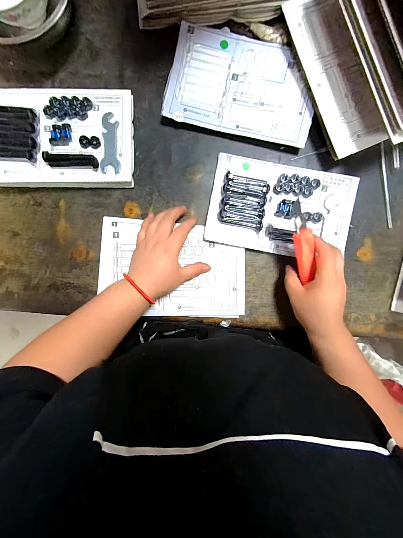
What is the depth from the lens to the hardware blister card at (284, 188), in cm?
36.8
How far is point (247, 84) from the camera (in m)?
0.35
